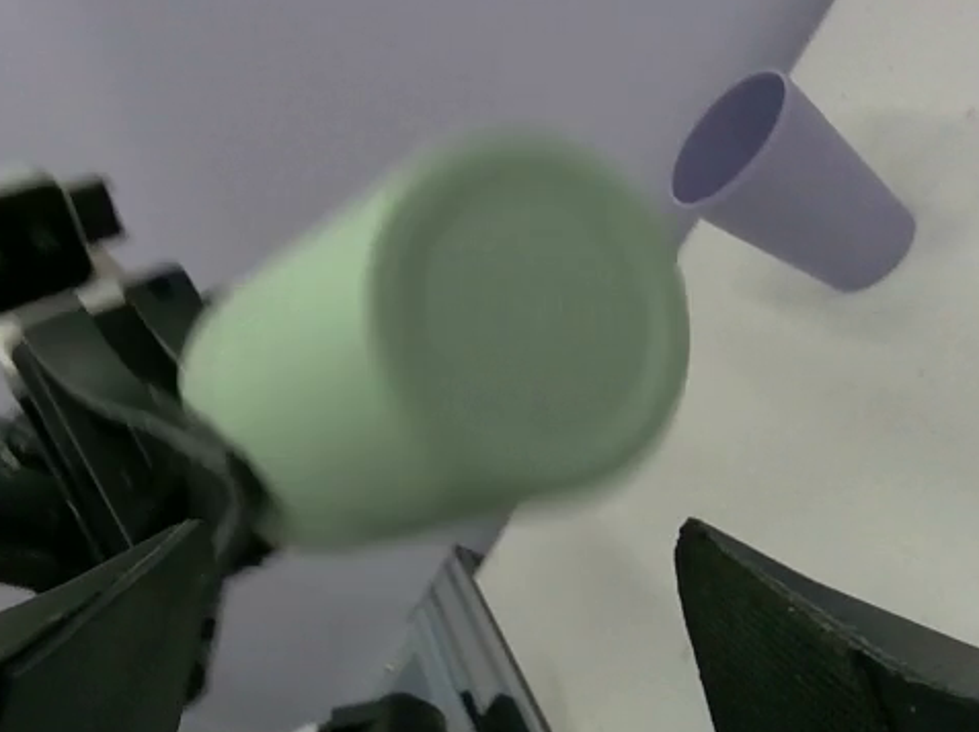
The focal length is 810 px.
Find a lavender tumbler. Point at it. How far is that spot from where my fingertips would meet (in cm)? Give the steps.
Where the fingertips would meet: at (439, 520), depth: about 14.9 cm
Lavender tumbler: at (766, 169), depth: about 41.6 cm
Ahead = object depth - fingertip depth = 41.6 - 14.9 = 26.7 cm
Right of the fingertips: about 16.7 cm
Down from the fingertips: about -15.0 cm
Distance = sqrt(ahead^2 + right^2 + down^2) = sqrt(26.7^2 + 16.7^2 + (-15.0)^2) = 34.9 cm
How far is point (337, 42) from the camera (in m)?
0.60
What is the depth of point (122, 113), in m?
0.58
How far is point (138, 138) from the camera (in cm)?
59.1
